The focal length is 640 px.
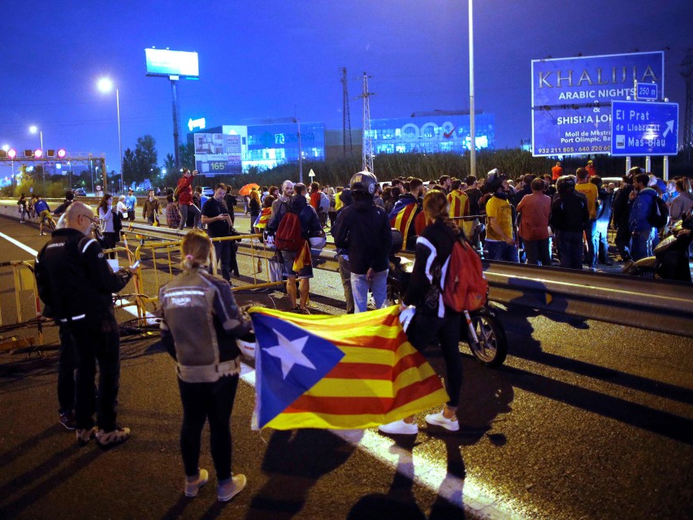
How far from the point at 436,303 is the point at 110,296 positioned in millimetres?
2587

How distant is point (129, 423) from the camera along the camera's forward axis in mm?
5477

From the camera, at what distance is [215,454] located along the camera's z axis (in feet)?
13.5

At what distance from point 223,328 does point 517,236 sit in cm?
952

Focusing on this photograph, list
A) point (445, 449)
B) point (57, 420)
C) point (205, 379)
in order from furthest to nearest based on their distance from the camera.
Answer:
point (57, 420)
point (445, 449)
point (205, 379)

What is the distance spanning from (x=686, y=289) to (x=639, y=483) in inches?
103

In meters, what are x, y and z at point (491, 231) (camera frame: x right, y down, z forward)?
(2.44, -0.47, 10.90)

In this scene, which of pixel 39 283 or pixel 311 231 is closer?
pixel 39 283

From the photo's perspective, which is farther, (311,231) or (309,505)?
(311,231)

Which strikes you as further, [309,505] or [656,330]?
[656,330]

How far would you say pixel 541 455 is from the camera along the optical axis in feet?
15.1

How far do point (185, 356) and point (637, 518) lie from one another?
2.82 meters

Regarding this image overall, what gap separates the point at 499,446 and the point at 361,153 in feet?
249

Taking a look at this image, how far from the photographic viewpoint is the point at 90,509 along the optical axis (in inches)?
160

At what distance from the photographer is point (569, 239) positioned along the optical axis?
35.3ft

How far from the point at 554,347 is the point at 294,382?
397cm

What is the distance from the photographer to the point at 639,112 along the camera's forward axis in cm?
2183

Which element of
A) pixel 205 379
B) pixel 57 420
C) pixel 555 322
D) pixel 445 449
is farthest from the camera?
pixel 555 322

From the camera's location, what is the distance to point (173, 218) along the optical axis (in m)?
23.4

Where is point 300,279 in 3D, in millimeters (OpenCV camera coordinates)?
(-683, 281, 9455)

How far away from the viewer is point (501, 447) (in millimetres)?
4770

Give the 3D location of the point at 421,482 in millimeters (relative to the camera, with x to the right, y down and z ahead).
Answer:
(493, 1468, 4263)

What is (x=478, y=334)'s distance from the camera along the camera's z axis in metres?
6.94
